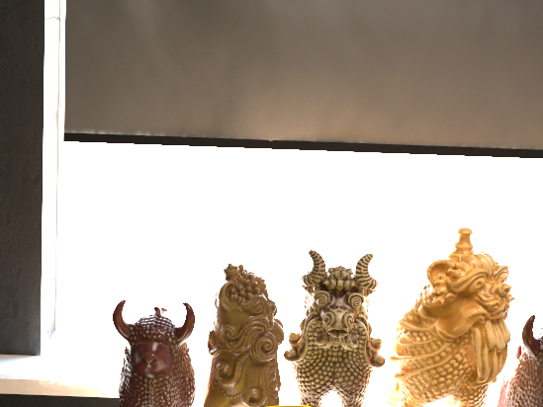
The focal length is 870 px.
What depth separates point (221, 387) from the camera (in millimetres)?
2380

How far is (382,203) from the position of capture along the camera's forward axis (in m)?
3.25

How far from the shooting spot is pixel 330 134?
9.56 feet

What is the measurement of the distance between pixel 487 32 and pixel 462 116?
0.28m

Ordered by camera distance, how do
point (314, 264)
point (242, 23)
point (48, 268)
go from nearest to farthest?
point (314, 264) < point (242, 23) < point (48, 268)

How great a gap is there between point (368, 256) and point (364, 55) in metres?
0.81

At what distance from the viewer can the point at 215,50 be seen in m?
2.82

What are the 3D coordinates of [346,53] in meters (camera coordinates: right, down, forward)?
(0.24, -0.49, 2.84)

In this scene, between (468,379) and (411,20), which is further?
(411,20)

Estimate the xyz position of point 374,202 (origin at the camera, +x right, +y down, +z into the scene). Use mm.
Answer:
(375, -7, 3242)

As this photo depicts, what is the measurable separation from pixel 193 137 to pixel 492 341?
3.78 ft

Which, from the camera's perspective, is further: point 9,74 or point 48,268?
point 48,268

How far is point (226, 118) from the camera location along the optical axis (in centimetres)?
288

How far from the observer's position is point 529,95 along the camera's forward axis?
292 cm

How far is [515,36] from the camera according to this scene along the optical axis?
2874mm

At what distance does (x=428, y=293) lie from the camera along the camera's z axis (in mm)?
2330

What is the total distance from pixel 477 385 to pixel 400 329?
239 millimetres

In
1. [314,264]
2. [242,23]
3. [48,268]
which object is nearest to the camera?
[314,264]

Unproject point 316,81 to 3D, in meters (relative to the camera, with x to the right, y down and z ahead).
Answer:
(0.15, -0.40, 2.86)

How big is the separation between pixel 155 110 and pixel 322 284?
89 cm

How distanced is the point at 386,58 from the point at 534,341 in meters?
1.02

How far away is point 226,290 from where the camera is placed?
7.55 feet
